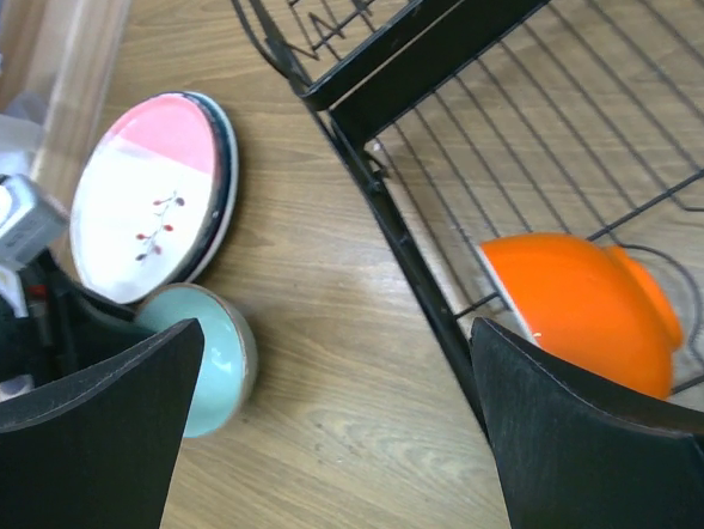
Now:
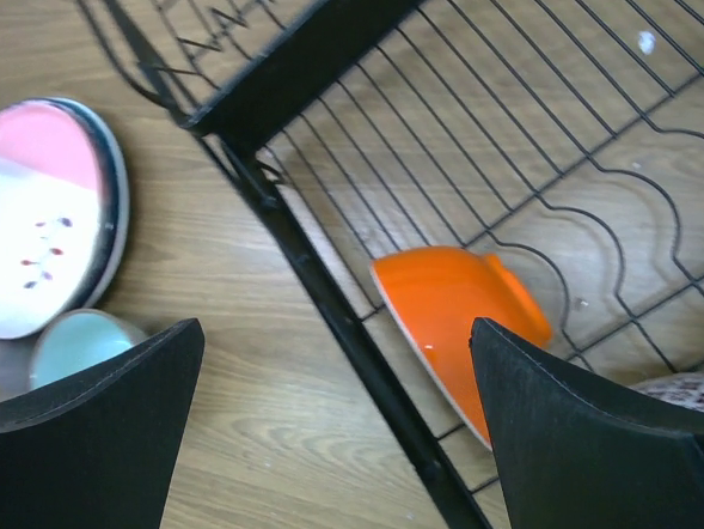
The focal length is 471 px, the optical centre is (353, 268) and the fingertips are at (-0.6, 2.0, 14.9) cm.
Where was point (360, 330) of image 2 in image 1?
[454, 326]
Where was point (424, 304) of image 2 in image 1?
[538, 285]
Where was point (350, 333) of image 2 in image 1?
[446, 324]
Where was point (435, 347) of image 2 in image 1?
[546, 335]
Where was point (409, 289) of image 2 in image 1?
[522, 271]
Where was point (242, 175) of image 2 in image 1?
[350, 157]
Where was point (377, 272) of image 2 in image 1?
[486, 253]
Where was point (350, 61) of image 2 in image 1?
[471, 56]
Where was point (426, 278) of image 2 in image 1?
[542, 259]
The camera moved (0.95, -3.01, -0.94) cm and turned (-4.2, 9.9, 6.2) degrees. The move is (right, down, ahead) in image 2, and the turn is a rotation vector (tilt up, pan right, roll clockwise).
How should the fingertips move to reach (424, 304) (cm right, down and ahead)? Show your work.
Same point in image 1: (538, 285)
Lens distortion: small
With the camera's turn undone = (538, 285) rotated by (4.2, -9.9, -6.2) degrees = (448, 236)
Parallax in y = 236 - 304 = -68 px
Pixels from centre = 236 - 268 = -32 px
Depth = (focal length * move down - pixels from centre * move ahead) / parallax = (471 * (-3.01) - (-32) * (-0.94)) / (-68) = (-1417.71 - 30.08) / (-68) = -1447.79 / (-68) = 21.3 cm
Right of the camera = (x - centre x) * depth / focal length = (424 - 353) * 21.3 / 471 = 3.2 cm
Down from the camera = (y - centre y) * depth / focal length = (304 - 268) * 21.3 / 471 = 1.6 cm
Offset = (right, down, depth) - fingertips = (3.2, 1.6, 21.3) - (-0.6, 2.0, 14.9) = (3.8, -0.4, 6.4) cm
Between the fingers? no
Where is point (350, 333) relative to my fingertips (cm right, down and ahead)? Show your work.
Same point in image 1: (446, 324)
Lens distortion: small
With the camera's turn undone = (446, 324) rotated by (4.2, -9.9, -6.2) degrees = (367, 283)
Parallax in y = 283 - 333 = -50 px
Pixels from centre = 283 - 268 = 15 px
Depth = (focal length * move down - pixels from centre * move ahead) / parallax = (471 * (-3.01) - 15 * (-0.94)) / (-50) = (-1417.71 - (-14.1)) / (-50) = -1403.61 / (-50) = 28.1 cm
Right of the camera = (x - centre x) * depth / focal length = (350 - 353) * 28.1 / 471 = -0.2 cm
Down from the camera = (y - centre y) * depth / focal length = (333 - 268) * 28.1 / 471 = 3.9 cm
Offset = (right, down, depth) - fingertips = (-0.2, 3.9, 28.1) - (-0.6, 2.0, 14.9) = (0.4, 1.9, 13.2) cm
Between the fingers? no
